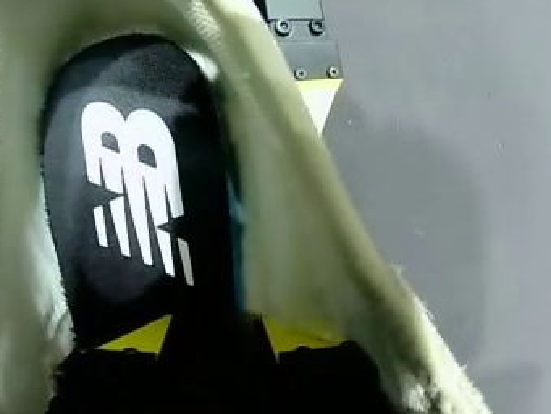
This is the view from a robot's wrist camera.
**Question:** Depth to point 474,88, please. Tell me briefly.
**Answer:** Around 15.2 cm.

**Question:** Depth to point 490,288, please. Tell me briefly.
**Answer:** Around 15.2 cm.

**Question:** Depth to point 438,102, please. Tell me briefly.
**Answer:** Around 14.8 cm.

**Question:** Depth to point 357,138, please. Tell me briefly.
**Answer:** Around 14.2 cm.

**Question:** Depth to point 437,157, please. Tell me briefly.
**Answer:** Around 14.7 cm.

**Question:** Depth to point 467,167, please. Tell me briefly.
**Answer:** Around 15.0 cm.

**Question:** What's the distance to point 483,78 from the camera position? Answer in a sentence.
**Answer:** I'd estimate 15.3 cm.

